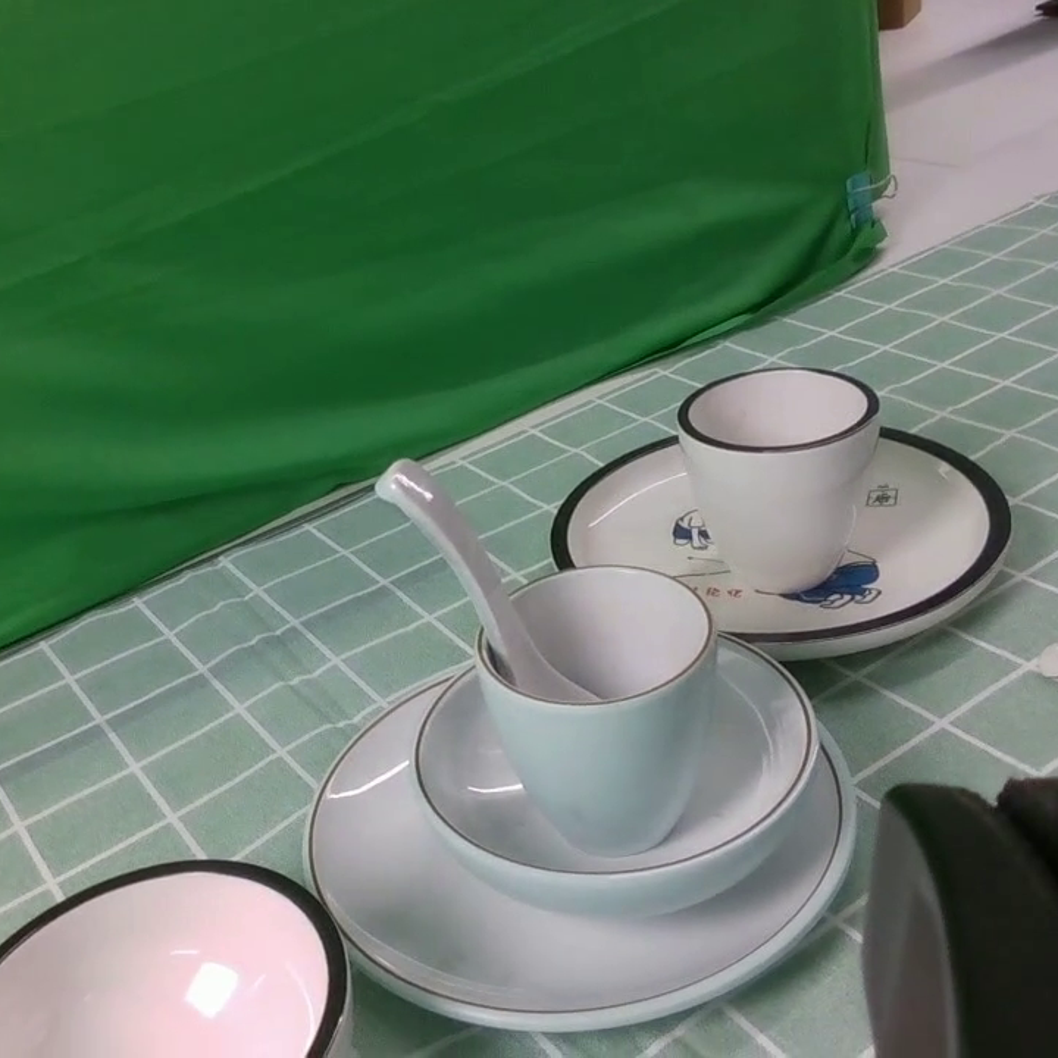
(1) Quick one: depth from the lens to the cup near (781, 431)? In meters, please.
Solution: 0.546 m
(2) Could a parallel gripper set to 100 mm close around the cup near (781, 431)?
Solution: yes
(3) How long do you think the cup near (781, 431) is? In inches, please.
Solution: 3.7 in
